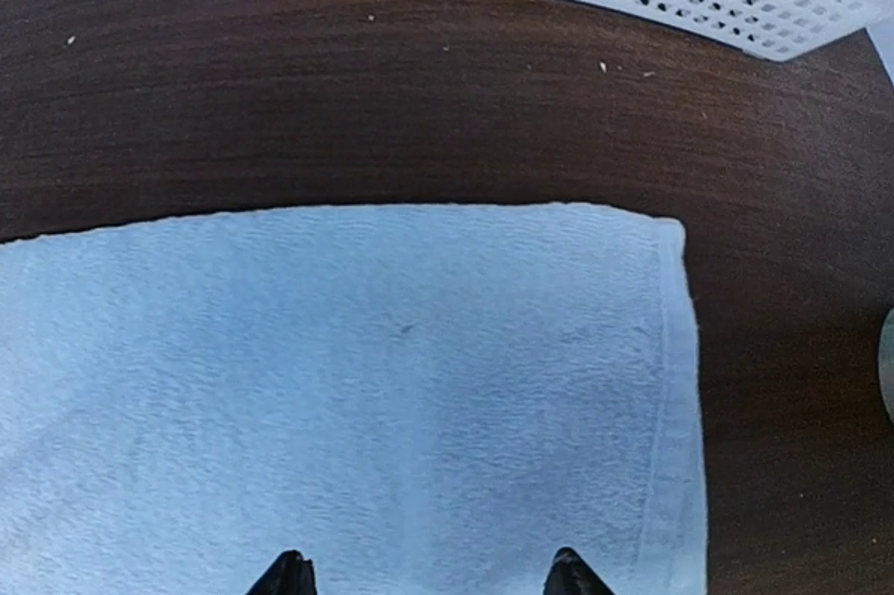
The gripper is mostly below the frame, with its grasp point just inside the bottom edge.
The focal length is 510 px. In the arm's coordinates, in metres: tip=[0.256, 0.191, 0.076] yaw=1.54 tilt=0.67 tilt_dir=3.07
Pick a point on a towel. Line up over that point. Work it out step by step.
Towel: pixel (421, 397)
Where the gripper would land: (422, 525)
Offset right in the picture ~ 0.000 m
Offset up in the picture ~ 0.041 m
Picture right, in the arm's axes = (cos(yaw), sin(yaw)) = (cos(1.54), sin(1.54)) = (0.031, 1.000)
Picture up, in the arm's axes = (-sin(yaw), cos(yaw)) = (-1.000, 0.031)
Move = offset right * picture right + offset up * picture up = 0.000 * (0.031, 1.000) + 0.041 * (-1.000, 0.031) = (-0.041, 0.001) m
Target = tip + move = (0.256, 0.191) + (-0.041, 0.001) = (0.215, 0.192) m
Length of the move = sqrt((-0.041)**2 + 0.001**2) = 0.041 m
Lined up already (within 0.02 m)? 0.041 >= 0.02, so no
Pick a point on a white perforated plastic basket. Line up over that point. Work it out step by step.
White perforated plastic basket: pixel (776, 2)
Where the gripper would land: (422, 525)
Offset right in the picture ~ 0.157 m
Offset up in the picture ~ 0.195 m
Picture right, in the arm's axes = (cos(yaw), sin(yaw)) = (cos(1.54), sin(1.54)) = (0.031, 1.000)
Picture up, in the arm's axes = (-sin(yaw), cos(yaw)) = (-1.000, 0.031)
Move = offset right * picture right + offset up * picture up = 0.157 * (0.031, 1.000) + 0.195 * (-1.000, 0.031) = (-0.190, 0.163) m
Target = tip + move = (0.256, 0.191) + (-0.190, 0.163) = (0.066, 0.354) m
Length of the move = sqrt((-0.190)**2 + 0.163**2) = 0.250 m
Lined up already (within 0.02 m)? 0.250 >= 0.02, so no
